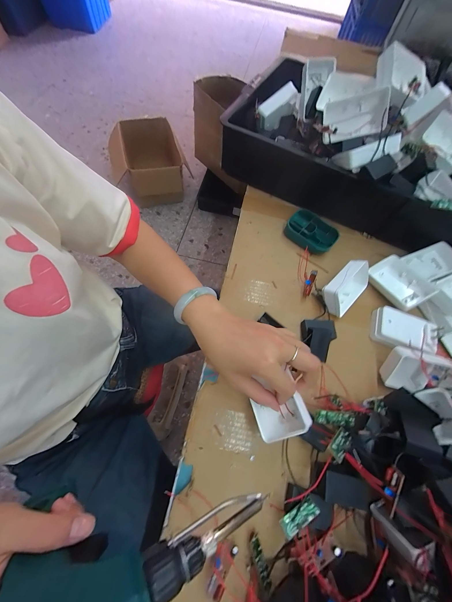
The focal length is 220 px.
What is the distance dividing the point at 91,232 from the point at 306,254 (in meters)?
0.35

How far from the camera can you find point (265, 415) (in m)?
0.27

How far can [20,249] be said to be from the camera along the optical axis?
179mm

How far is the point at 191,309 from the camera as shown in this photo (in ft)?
0.88

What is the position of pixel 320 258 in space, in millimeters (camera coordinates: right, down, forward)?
(179, -81, 423)

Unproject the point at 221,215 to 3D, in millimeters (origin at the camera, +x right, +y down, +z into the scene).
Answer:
(-27, -547, 1427)

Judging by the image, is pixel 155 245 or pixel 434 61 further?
pixel 434 61

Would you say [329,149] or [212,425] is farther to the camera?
[329,149]

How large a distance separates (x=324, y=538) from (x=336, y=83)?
652 mm

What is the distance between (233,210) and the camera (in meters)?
1.38

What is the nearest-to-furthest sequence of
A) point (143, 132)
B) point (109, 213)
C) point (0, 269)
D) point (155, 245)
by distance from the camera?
point (0, 269), point (109, 213), point (155, 245), point (143, 132)

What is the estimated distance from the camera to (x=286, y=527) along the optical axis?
9.06 inches

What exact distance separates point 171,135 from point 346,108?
4.694 feet

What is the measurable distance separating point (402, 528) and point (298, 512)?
105mm

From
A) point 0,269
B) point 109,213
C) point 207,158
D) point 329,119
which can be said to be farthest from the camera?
point 207,158

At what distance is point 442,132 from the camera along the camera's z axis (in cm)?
38.0

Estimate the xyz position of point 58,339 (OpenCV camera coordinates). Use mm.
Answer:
(-167, 39, 224)

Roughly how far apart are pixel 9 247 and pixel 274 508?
0.38 metres

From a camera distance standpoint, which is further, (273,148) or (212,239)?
(212,239)

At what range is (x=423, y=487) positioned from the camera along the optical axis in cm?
23.9

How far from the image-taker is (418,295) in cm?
37.3

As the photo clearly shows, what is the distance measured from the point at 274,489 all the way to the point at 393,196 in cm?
47.0

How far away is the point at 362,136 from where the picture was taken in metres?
0.37
